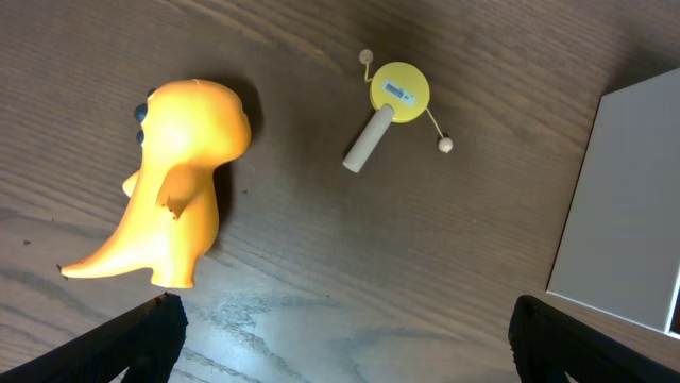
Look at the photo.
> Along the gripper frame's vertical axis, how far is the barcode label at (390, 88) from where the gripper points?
0.024 m up.
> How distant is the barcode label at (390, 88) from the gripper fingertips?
0.223 m.
